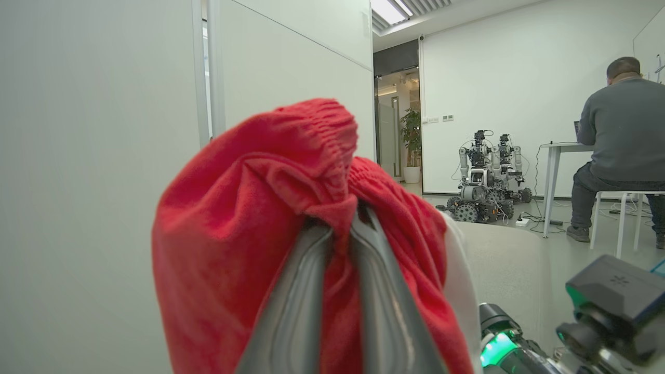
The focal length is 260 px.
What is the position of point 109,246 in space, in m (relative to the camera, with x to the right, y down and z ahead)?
(-0.514, 0.158, 0.568)

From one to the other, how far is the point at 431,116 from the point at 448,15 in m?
1.419

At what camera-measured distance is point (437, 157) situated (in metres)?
4.047

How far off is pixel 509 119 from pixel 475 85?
26.55 inches

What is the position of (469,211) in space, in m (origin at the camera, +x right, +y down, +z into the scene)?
(1.368, 0.332, 2.506)

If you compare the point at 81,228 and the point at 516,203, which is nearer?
the point at 81,228

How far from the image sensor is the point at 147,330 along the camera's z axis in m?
0.626

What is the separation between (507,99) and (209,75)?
3.847m

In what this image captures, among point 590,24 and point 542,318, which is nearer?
point 542,318

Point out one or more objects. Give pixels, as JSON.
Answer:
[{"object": "red cloth", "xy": [250, 207]}, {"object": "person", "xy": [623, 135]}]

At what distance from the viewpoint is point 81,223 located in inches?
20.78

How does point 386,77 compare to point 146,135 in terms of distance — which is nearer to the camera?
point 146,135

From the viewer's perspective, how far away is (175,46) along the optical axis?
680 millimetres

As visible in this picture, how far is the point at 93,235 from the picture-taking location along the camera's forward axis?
54.4cm

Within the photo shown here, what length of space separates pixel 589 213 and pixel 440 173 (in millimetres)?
2352

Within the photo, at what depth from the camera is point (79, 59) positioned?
519 mm

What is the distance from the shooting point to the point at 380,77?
4765 millimetres

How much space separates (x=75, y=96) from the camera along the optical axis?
0.516 meters
